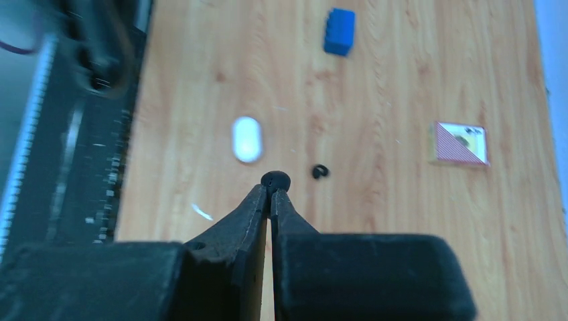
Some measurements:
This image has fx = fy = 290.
- distance camera pixel (146, 73)
(Unit: mm) Leave out the unit.
= 436
- What's the distance to pixel (485, 124) from the camera position (mm)? Leave out the unit.
= 498
- How far back from the lens is pixel (473, 180) (mm)? Leave out the unit.
= 473
- the depth at pixel (238, 63) (mm)? Leave out the unit.
= 460
- Depth of pixel (28, 135) from the viewer (mm)? Leave out the unit.
= 394
- Compute the depth of pixel (188, 194) in camera coordinates. (Unit: mm) Leave out the unit.
= 409
- From pixel (473, 180), how far is pixel (238, 63) (mm)? Leave out the unit.
= 433
- How far off is pixel (411, 107) from whoever took this picture (mm)? Leave out the unit.
= 485
